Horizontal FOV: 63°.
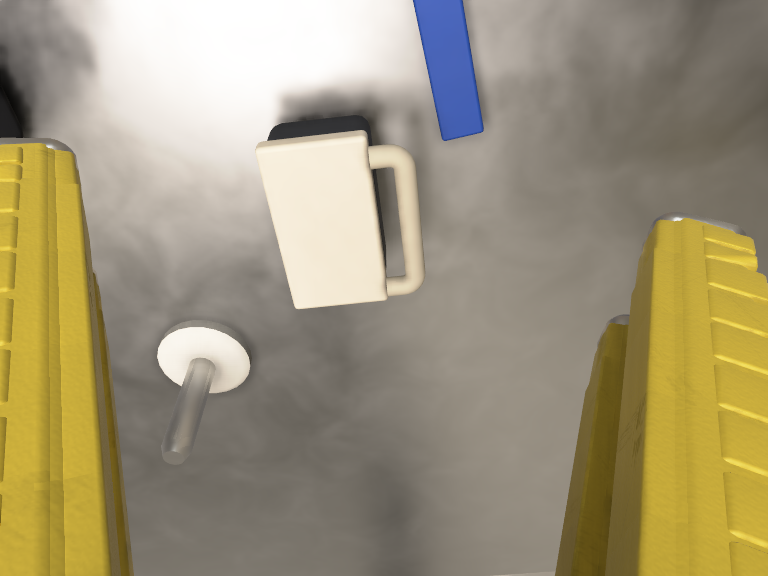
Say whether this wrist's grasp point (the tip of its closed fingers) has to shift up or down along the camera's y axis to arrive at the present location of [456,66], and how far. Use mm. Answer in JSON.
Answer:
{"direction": "up", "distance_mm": 114}

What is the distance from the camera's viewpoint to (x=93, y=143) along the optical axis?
0.38 metres

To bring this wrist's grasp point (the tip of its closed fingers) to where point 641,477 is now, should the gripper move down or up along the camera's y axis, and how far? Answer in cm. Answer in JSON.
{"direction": "down", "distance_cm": 3.1}

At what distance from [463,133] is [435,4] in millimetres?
73

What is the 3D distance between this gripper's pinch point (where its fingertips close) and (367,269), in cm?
22.6

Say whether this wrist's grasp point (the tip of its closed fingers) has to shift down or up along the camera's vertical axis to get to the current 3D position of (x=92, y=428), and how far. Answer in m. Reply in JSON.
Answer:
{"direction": "down", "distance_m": 0.024}

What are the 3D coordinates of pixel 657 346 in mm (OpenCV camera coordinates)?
(44, 9, 100)

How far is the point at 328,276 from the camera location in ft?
1.23

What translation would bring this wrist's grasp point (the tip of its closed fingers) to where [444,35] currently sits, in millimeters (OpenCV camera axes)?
(36, -127, 183)

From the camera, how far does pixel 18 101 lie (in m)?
0.36

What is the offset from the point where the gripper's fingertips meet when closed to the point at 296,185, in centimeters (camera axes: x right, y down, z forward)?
(-4.4, -4.8, 19.1)

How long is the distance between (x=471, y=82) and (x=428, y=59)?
27 mm

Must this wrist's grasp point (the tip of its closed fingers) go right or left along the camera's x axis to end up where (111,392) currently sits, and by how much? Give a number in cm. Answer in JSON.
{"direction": "left", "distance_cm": 4.8}

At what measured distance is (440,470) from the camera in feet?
1.88

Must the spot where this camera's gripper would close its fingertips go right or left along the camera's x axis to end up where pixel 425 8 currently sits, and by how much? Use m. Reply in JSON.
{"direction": "right", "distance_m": 0.026}

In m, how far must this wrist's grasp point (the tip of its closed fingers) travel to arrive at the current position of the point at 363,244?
0.22

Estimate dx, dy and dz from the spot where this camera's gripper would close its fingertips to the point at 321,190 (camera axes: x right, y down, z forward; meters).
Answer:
(-0.030, -0.046, 0.194)

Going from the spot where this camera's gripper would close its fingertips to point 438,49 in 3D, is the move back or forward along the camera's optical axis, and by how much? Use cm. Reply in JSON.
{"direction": "forward", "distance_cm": 18.8}

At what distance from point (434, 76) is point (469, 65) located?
0.78 inches

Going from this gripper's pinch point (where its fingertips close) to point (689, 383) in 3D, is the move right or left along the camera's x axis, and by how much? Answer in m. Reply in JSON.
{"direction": "right", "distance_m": 0.049}
